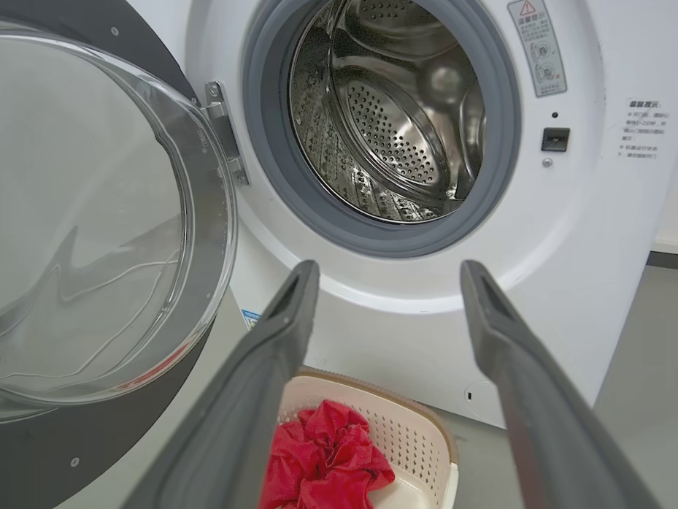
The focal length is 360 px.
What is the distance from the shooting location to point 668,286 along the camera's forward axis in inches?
30.34

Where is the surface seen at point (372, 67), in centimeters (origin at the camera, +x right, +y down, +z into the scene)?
(6.9, -39.2, 74.5)

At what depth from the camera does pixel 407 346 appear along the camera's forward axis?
0.551 m

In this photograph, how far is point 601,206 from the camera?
31.0 centimetres

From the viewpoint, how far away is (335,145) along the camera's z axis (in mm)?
801

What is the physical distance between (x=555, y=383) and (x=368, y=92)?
0.801m

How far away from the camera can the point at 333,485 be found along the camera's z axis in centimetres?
48.7

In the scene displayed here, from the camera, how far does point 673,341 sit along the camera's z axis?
0.649 metres

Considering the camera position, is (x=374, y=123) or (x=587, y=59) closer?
(x=587, y=59)

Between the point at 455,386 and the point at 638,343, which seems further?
the point at 638,343

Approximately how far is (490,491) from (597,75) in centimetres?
56.2

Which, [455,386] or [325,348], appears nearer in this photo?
[455,386]

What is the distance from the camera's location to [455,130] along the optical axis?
72.9cm

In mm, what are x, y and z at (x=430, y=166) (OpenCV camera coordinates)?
(204, -198, 793)

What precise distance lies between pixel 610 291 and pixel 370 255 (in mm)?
295

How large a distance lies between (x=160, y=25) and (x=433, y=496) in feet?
2.317

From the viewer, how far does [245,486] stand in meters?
0.064

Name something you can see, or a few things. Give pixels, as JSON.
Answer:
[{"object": "metal hinge", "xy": [220, 130]}]
